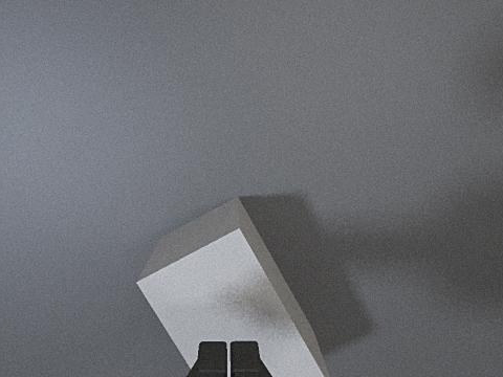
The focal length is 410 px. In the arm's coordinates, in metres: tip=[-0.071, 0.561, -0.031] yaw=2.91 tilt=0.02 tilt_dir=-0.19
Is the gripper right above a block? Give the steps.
Block: at (228, 293)
Spot straight below the gripper: (229, 301)
Gap right in the image ≈ 0.000 m
Gap up in the image ≈ 0.003 m
Image right, in the arm's axes = (cos(yaw), sin(yaw)) = (cos(2.91), sin(2.91)) = (-0.973, 0.230)
Image up, in the arm's axes = (-sin(yaw), cos(yaw)) = (-0.230, -0.973)
Move = gap right × image right + gap up × image up = 0.000 × (-0.973, 0.230) + 0.003 × (-0.230, -0.973) = (-0.001, -0.003) m
Target = tip + move = (-0.071, 0.561) + (-0.001, -0.003) = (-0.072, 0.558) m
Distance to move = √((-0.001)² + (-0.003)²) = 0.003 m
Lined up (within 0.02 m)? 0.003 < 0.02, so yes
